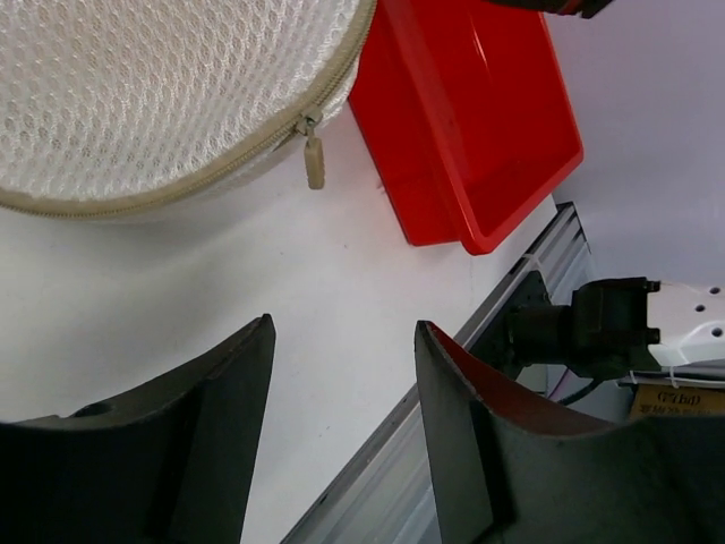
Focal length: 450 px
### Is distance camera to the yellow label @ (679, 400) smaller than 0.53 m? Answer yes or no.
no

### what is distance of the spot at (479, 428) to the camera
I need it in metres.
0.071 m

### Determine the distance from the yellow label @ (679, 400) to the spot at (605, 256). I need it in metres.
0.256 m

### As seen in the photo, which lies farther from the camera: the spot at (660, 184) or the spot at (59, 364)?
the spot at (660, 184)

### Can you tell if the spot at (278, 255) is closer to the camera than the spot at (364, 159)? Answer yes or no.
yes

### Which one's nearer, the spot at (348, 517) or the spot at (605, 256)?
the spot at (348, 517)

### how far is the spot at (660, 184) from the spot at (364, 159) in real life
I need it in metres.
0.460 m

